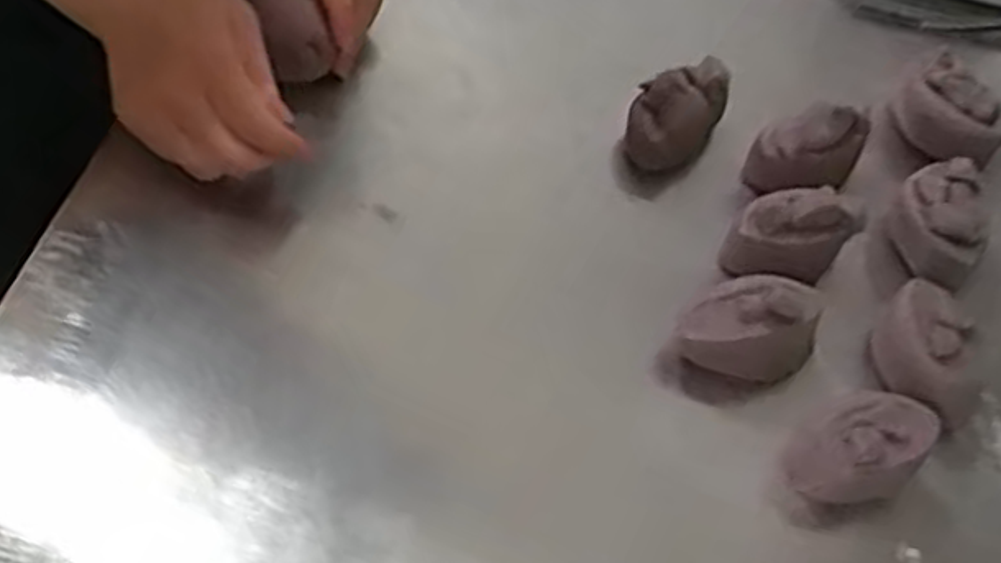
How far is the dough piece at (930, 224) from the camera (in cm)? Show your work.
Edges: (954, 158), (954, 290)
Actual span ≈ 7.0 cm
Apparent span = 290 - 158 = 132 px
Focal length ≈ 1100 px
Distance from the camera = focal length * actual span / apparent span = 1100 * 7.0 / 132 = 58.3 cm
